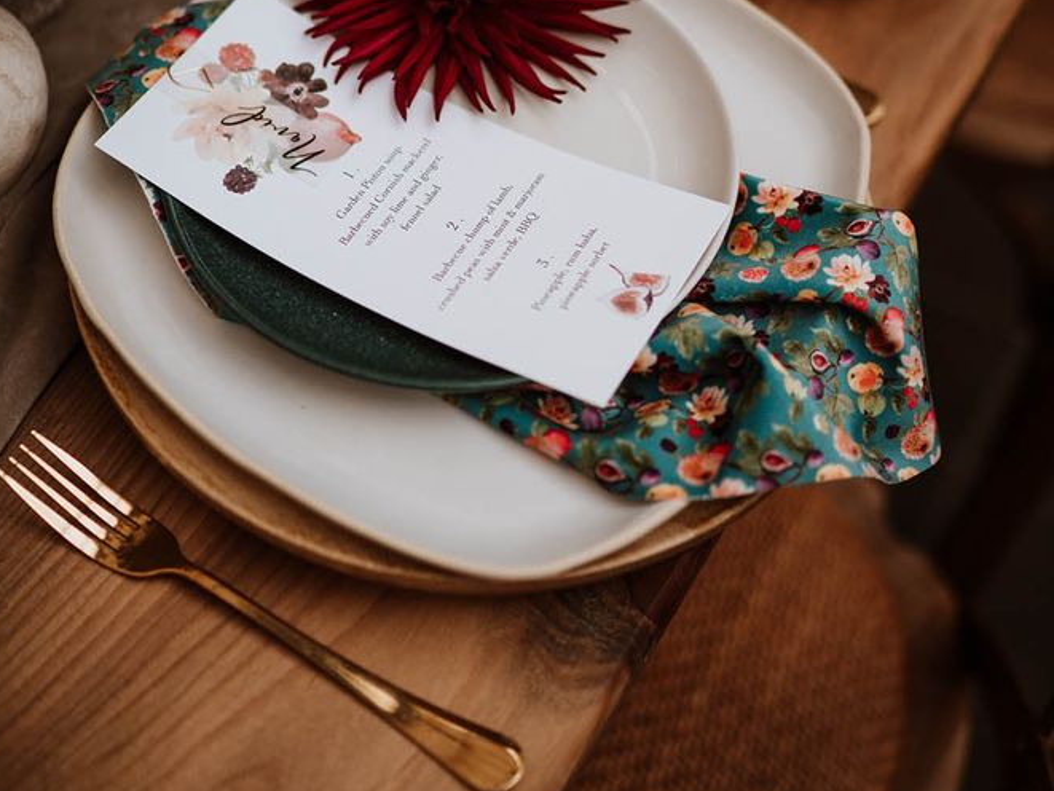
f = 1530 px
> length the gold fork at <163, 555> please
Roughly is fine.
20 centimetres end to end.
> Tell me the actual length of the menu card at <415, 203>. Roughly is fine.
Somewhere around 20 centimetres.
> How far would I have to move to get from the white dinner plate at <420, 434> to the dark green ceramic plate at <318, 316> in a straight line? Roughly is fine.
My estimate is 5 centimetres.
